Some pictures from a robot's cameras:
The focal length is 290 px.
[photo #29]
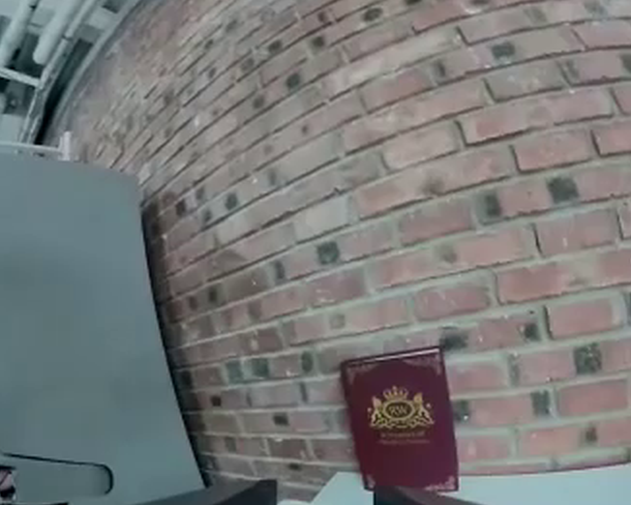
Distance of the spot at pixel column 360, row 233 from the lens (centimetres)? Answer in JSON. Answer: {"value_cm": 46.5}
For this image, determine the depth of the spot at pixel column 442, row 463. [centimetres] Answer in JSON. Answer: {"value_cm": 31.3}
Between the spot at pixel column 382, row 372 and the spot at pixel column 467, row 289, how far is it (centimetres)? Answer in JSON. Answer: {"value_cm": 16.8}
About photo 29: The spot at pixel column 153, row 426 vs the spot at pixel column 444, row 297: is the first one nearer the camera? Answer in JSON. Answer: {"value": false}
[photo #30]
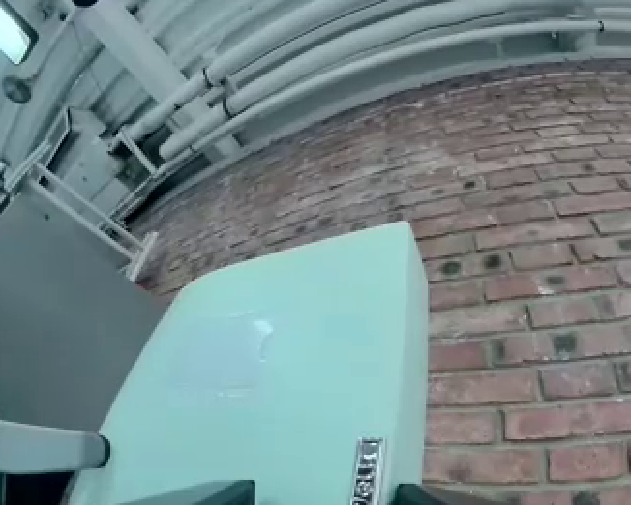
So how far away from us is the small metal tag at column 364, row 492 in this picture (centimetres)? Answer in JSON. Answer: {"value_cm": 7.2}
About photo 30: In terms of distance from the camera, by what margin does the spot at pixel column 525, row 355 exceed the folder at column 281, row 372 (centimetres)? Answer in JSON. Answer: {"value_cm": 24.2}
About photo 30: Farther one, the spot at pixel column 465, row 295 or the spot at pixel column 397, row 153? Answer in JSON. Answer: {"value": "spot at pixel column 397, row 153"}
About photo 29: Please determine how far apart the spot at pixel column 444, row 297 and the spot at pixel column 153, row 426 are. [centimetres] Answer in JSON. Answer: {"value_cm": 61.5}
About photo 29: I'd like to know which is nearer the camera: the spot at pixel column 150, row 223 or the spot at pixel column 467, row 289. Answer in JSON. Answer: {"value": "spot at pixel column 467, row 289"}
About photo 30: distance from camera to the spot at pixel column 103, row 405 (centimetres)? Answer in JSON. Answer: {"value_cm": 43.8}
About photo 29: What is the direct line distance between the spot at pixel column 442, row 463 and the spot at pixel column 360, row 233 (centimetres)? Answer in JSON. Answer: {"value_cm": 36.7}
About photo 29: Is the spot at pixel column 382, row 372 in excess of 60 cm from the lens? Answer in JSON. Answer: {"value": false}
